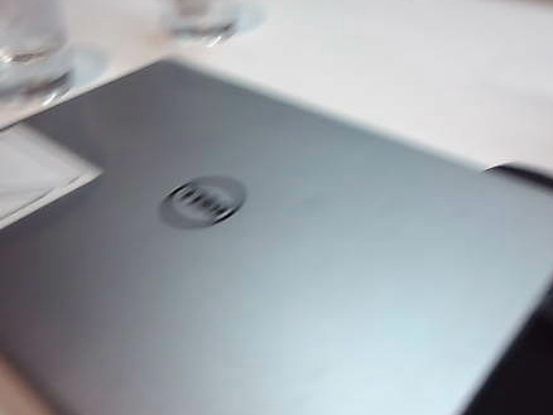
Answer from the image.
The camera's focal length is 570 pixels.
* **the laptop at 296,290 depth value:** 24.4 cm
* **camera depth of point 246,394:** 20.6 cm
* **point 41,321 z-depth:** 23.9 cm
